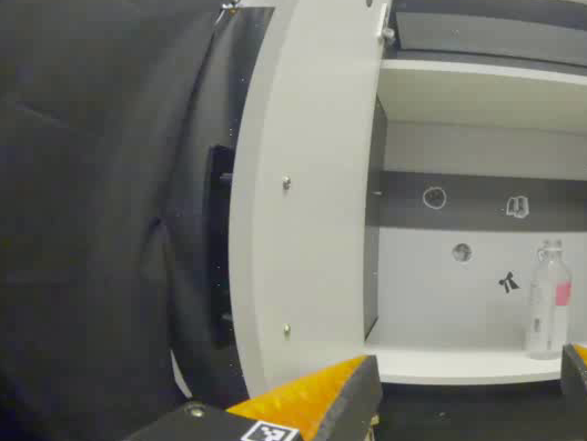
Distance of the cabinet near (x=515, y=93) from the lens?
about 42.1 cm

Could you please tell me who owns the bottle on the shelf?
I can't tell who owns the bottle from the photo.

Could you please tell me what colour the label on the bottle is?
Pink or red

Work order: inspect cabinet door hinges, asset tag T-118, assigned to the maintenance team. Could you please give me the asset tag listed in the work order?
The asset tag listed in the work order is T-118.

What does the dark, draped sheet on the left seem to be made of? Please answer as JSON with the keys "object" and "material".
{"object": "dark draped sheet", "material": "fabric"}

